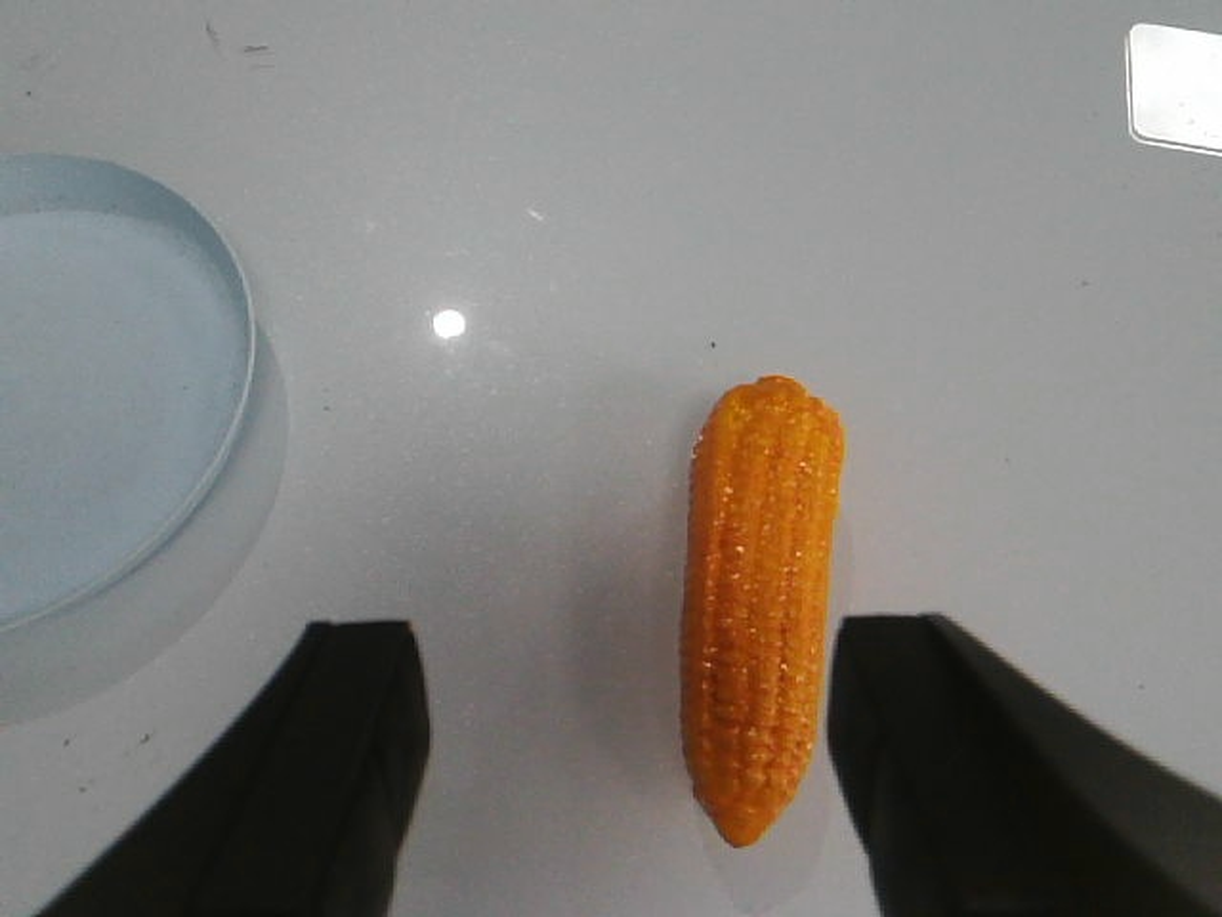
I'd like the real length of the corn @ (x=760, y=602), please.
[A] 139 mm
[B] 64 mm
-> [A]
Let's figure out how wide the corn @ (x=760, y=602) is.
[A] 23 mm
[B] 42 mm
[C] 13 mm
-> [B]
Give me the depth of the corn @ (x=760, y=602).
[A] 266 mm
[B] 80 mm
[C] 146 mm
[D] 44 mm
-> [A]
